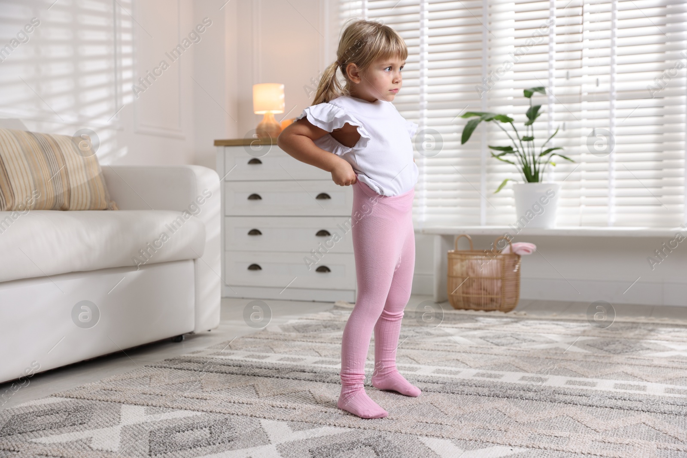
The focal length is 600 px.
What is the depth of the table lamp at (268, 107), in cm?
321.1
